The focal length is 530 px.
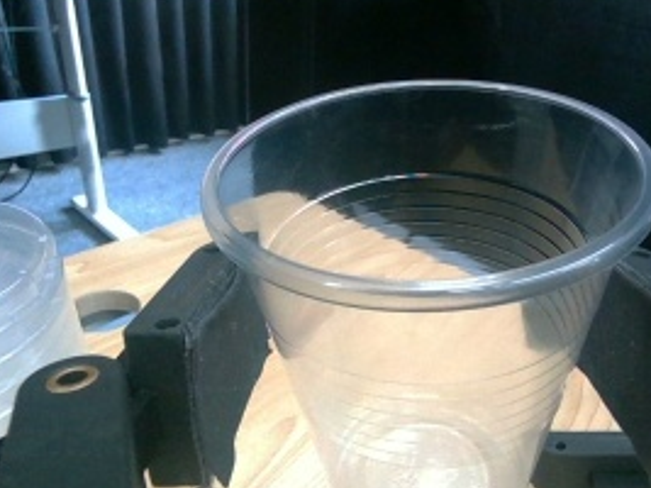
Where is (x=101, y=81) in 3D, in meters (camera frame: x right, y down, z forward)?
(-0.873, -0.635, 2.167)

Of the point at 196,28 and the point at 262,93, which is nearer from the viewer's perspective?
the point at 262,93

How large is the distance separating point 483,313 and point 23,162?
2228mm

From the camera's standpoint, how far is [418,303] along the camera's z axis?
6.4 centimetres

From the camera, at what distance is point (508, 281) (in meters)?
0.063

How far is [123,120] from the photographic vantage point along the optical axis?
227.8 cm

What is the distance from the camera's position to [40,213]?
177.2 cm

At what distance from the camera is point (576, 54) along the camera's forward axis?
1.052 metres

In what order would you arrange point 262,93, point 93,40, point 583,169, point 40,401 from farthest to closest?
point 93,40 → point 262,93 → point 583,169 → point 40,401

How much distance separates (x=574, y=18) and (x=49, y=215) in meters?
1.598

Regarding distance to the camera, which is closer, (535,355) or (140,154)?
(535,355)

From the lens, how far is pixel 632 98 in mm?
992

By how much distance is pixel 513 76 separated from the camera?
1.173 m

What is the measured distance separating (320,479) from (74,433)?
0.758 ft

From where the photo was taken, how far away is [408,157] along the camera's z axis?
0.434 feet

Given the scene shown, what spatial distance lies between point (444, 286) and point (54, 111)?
177.4cm

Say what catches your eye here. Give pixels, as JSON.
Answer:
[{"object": "clear plastic cup", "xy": [432, 330]}]

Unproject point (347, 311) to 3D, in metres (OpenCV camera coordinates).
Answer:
(0.003, 0.009, 0.068)
